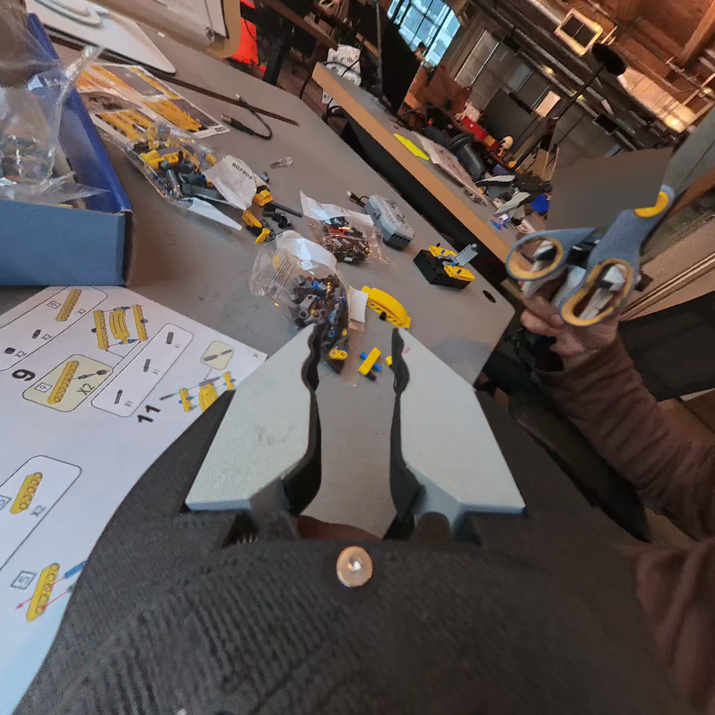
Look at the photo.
**Question:** Taking the instruction sheet at (x=97, y=367) as the reference, how far behind it is the bench at (x=348, y=437) in depth in cm?
**Answer:** around 6.4 centimetres

**Question:** Taking the spot at (x=610, y=321) as the reference, how far behind it is the spot at (x=373, y=75) in depth in cm?
**Answer:** around 251.2 centimetres

**Question:** Taking the spot at (x=601, y=437) as the reference, how far behind it is the spot at (x=624, y=41) in depth in cm?
**Answer:** around 433.4 centimetres

**Question:** Taking the spot at (x=395, y=245) as the reference, how far behind it is the spot at (x=666, y=402) in depth in cm?
**Answer:** around 359.3 centimetres

**Question:** The bench at (x=348, y=437) and the instruction sheet at (x=97, y=367): distance in cm?
**Answer:** around 15.7 centimetres

